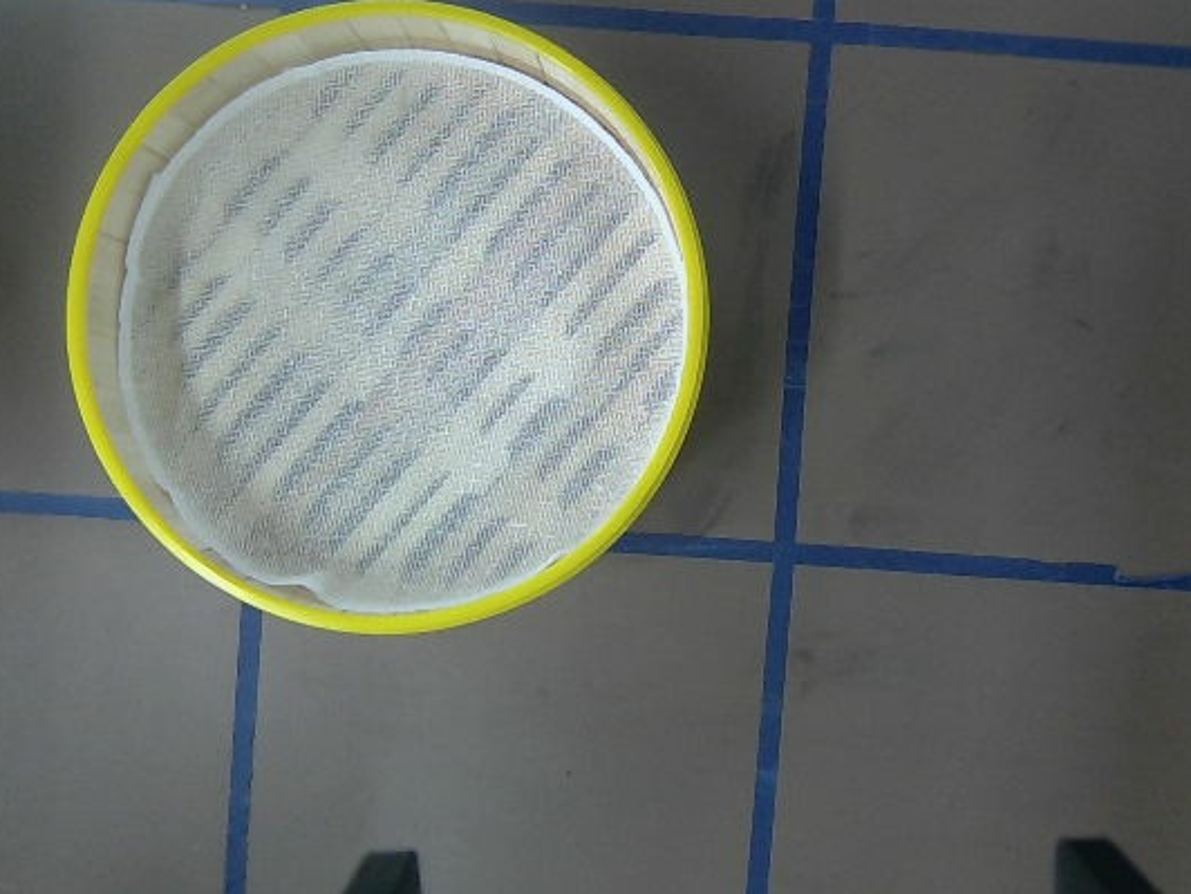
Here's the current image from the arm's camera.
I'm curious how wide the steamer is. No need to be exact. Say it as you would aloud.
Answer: twenty-three centimetres
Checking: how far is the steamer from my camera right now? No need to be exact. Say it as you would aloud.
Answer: thirty-eight centimetres
